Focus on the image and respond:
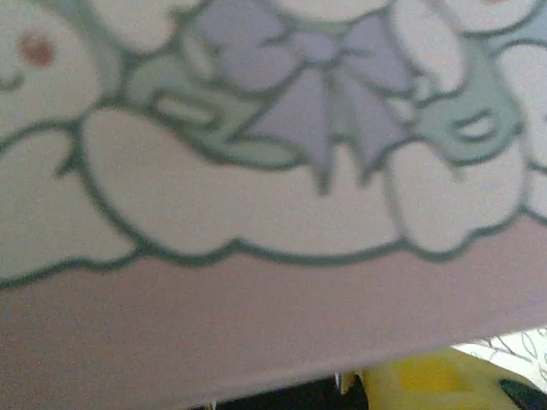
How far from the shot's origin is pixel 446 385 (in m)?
0.064

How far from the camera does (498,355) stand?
140 millimetres

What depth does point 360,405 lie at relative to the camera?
6.0 centimetres

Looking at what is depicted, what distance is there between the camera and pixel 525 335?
146 mm

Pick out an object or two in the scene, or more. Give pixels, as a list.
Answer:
- pale blue cartoon tin (278, 150)

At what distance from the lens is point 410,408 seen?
0.058 meters
